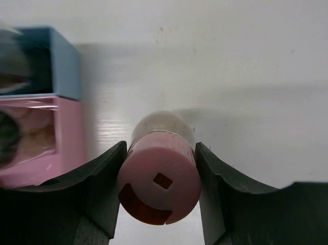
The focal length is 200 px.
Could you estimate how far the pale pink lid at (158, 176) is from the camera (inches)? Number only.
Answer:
4.1
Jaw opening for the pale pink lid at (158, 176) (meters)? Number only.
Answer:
0.043
